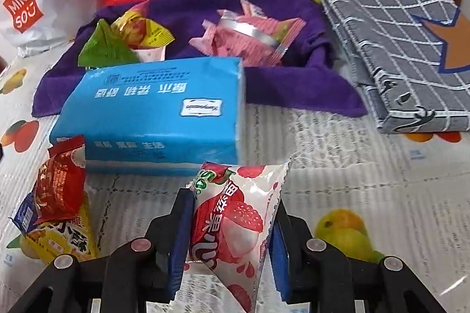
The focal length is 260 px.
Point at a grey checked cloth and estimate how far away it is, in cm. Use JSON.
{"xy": [386, 15], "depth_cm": 29.7}
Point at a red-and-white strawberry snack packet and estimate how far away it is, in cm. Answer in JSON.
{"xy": [236, 199], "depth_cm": 10.5}
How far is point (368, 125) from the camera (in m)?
0.22
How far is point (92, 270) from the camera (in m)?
0.07
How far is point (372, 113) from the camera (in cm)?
22.5
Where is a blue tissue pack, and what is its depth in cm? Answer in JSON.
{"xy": [170, 116], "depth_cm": 16.8}
